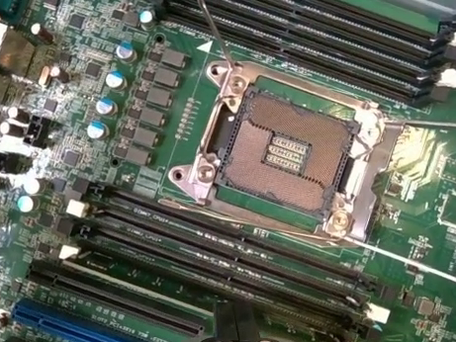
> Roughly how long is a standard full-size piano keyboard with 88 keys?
A standard 88-key piano keyboard is about 1.2 metres long.
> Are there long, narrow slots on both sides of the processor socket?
Yes, on both sides.
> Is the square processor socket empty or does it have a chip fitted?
The processor socket is empty.
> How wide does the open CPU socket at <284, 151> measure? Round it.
~8 centimetres.
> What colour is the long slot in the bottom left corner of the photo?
The slot in the bottom left corner is blue.
